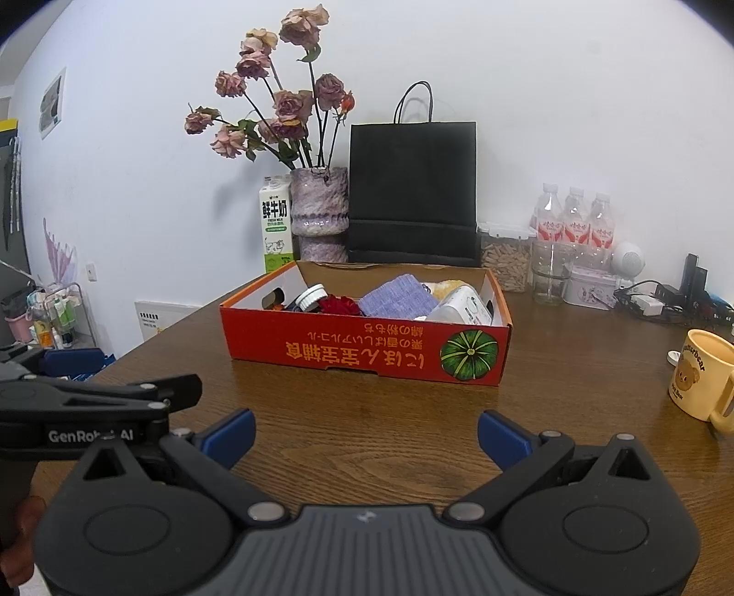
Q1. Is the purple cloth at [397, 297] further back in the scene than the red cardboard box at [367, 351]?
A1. Yep.

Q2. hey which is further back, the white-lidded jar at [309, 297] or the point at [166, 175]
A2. The point at [166, 175].

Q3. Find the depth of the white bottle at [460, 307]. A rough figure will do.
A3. 361mm.

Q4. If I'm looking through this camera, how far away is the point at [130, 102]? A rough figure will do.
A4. 810mm.

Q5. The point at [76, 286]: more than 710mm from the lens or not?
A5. Yep.

